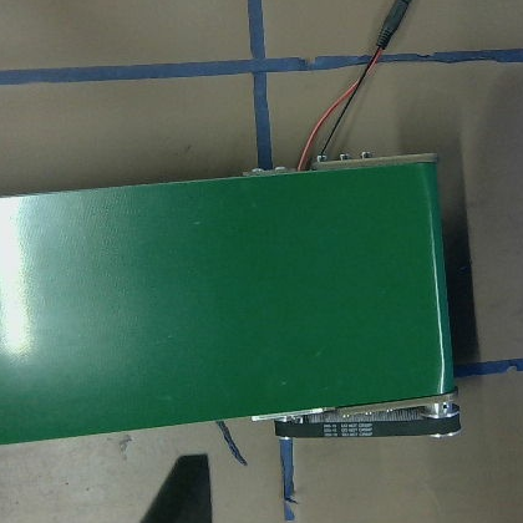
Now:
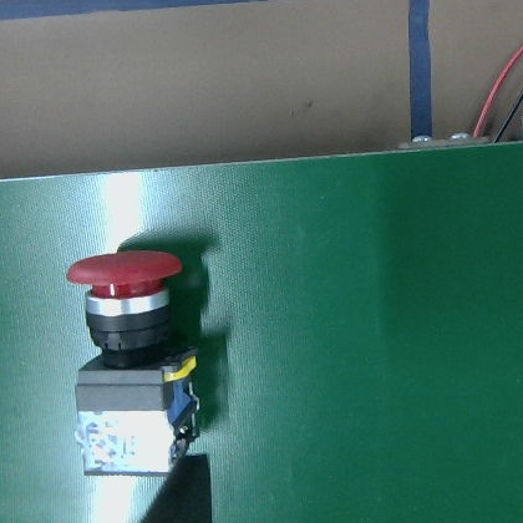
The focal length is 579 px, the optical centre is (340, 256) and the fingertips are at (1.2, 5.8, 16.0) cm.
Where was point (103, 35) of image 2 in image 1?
[35, 99]
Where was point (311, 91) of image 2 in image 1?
[190, 139]
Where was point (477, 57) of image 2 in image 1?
[299, 118]
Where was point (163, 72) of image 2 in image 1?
[82, 125]
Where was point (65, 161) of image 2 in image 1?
[5, 186]
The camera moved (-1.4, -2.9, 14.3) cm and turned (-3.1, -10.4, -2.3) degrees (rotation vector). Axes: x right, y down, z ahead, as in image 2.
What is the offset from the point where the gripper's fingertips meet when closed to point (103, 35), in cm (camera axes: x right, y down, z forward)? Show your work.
Same point in image 1: (35, 99)
Lens distortion: small
Corrected for the turn = (35, 99) rotated by (3.1, 10.4, 2.3) degrees = (162, 68)
Shift in x = 162 - 103 = 59 px
Pixels from centre = 162 - 340 = -178 px
Depth = (focal length * move right - pixels from centre * move ahead) / shift = (579 * (-1.4) - (-178) * 14.3) / 59 = (-810.6 - (-2545.4)) / 59 = 1734.8 / 59 = 29.4 cm
Right of the camera = (x - centre x) * depth / focal length = (103 - 340) * 29.4 / 579 = -12.0 cm
Down from the camera = (y - centre y) * depth / focal length = (35 - 256) * 29.4 / 579 = -11.2 cm
From the fingertips = (right, down, depth) - fingertips = (-12.0, -11.2, 29.4) - (1.2, 5.8, 16.0) = (-13.2, -17.0, 13.4) cm
Is that point where the fingertips would close? no
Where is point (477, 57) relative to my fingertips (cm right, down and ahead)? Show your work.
Same point in image 1: (299, 118)
Lens distortion: small
Corrected for the turn = (299, 118) rotated by (3.1, 10.4, 2.3) degrees = (411, 84)
Shift in x = 411 - 477 = -66 px
Pixels from centre = 411 - 340 = 71 px
Depth = (focal length * move right - pixels from centre * move ahead) / shift = (579 * (-1.4) - 71 * 14.3) / (-66) = (-810.6 - 1015.3) / (-66) = -1825.9 / (-66) = 27.7 cm
Right of the camera = (x - centre x) * depth / focal length = (477 - 340) * 27.7 / 579 = 6.6 cm
Down from the camera = (y - centre y) * depth / focal length = (57 - 256) * 27.7 / 579 = -9.5 cm
From the fingertips = (right, down, depth) - fingertips = (6.6, -9.5, 27.7) - (1.2, 5.8, 16.0) = (5.4, -15.3, 11.7) cm
Is that point where the fingertips would close? no
